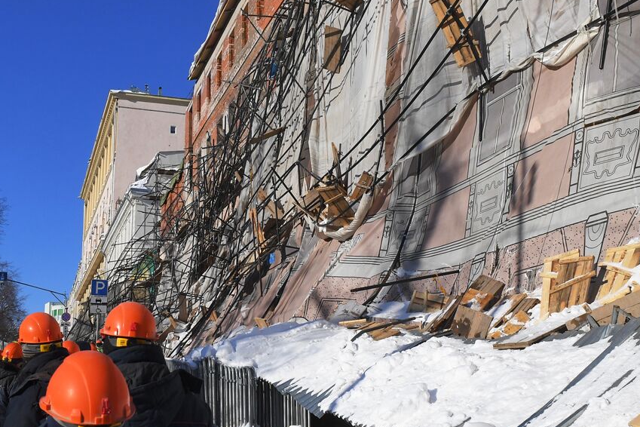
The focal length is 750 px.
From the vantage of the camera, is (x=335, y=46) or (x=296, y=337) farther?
(x=335, y=46)

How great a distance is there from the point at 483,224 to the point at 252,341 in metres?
3.29

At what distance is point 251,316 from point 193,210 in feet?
30.9

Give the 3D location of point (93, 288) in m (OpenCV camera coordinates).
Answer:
(-7.13, 2.36, 23.49)

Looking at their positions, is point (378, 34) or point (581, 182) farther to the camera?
point (378, 34)

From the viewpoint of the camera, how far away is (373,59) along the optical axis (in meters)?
12.6

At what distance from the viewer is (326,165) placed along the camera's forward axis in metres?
14.4

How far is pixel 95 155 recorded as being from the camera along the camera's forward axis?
7901cm

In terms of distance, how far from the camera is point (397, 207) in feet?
36.3

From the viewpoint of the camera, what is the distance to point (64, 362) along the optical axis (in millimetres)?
2486

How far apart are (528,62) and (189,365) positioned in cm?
617

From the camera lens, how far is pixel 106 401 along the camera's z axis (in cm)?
231

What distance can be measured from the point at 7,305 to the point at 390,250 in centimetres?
7073

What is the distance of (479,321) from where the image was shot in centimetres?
734

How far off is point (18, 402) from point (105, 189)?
6749 cm

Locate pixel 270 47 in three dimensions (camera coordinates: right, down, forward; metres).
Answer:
(-1.28, -4.24, 19.43)

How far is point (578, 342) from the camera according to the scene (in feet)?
19.0

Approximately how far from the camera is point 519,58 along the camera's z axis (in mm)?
9686

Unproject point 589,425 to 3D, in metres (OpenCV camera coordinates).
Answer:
(1.61, 1.26, 4.50)

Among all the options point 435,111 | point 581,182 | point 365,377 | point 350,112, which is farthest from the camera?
point 350,112

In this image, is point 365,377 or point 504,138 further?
point 504,138

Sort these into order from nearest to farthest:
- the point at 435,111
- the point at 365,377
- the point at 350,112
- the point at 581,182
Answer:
the point at 365,377 → the point at 581,182 → the point at 435,111 → the point at 350,112

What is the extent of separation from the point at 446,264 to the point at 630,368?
196 inches
